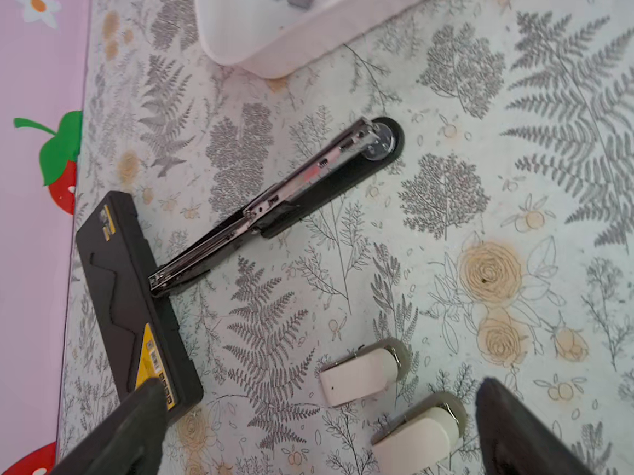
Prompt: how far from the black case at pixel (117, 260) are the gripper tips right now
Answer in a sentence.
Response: The fingertips are 15.5 inches from the black case at pixel (117, 260).

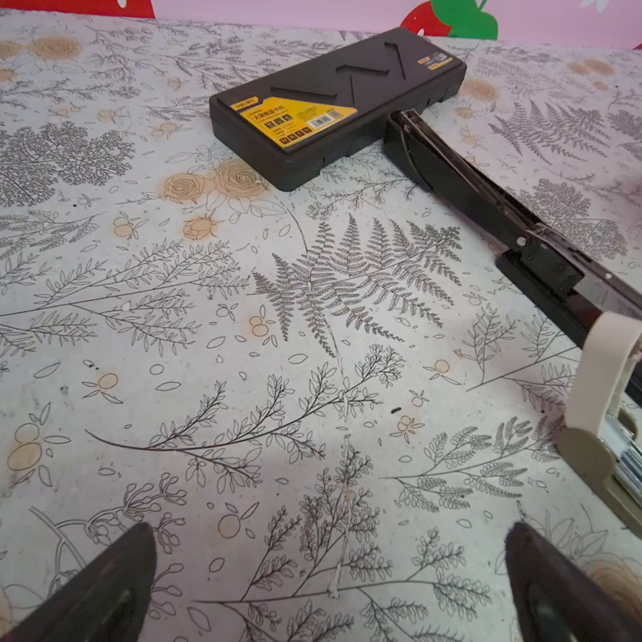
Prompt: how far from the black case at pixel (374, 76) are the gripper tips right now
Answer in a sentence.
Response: The fingertips are 13.6 inches from the black case.

